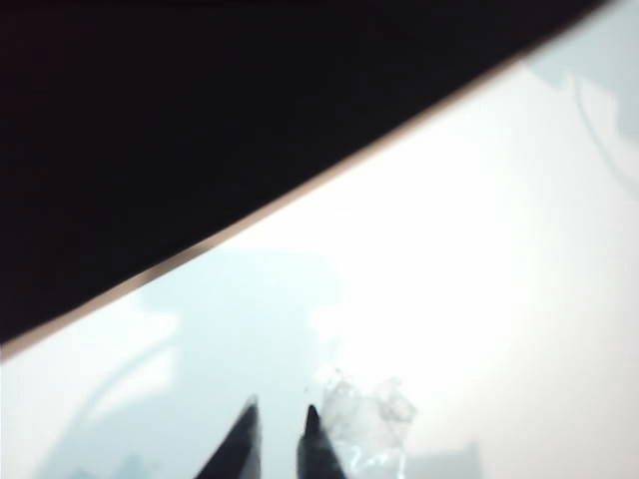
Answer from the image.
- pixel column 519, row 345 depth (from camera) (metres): 0.22
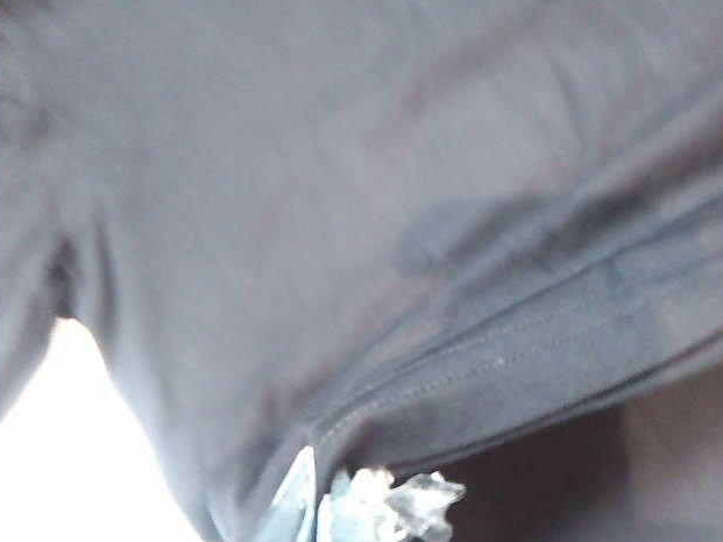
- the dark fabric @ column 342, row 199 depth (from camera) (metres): 0.20
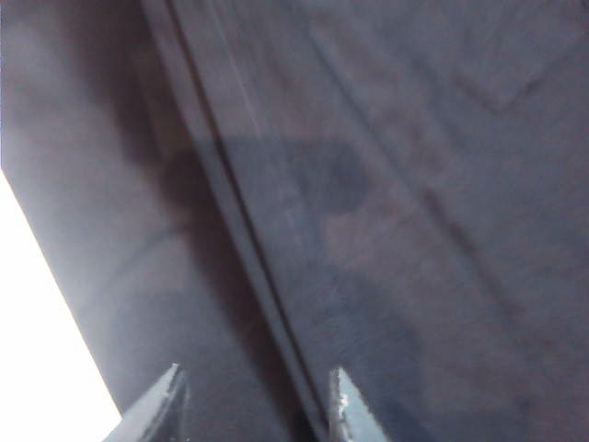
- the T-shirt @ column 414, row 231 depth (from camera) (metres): 0.19
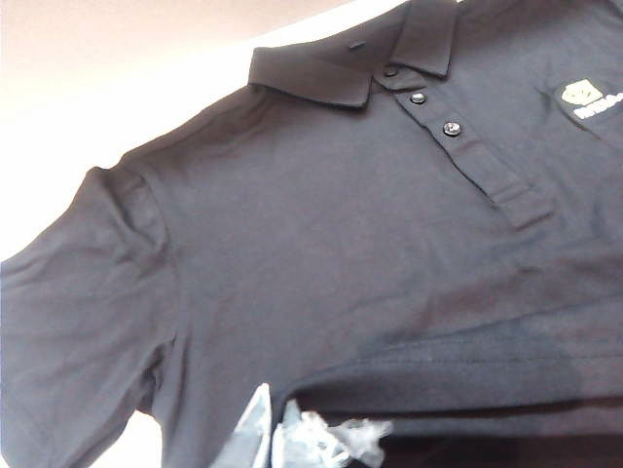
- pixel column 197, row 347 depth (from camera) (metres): 0.26
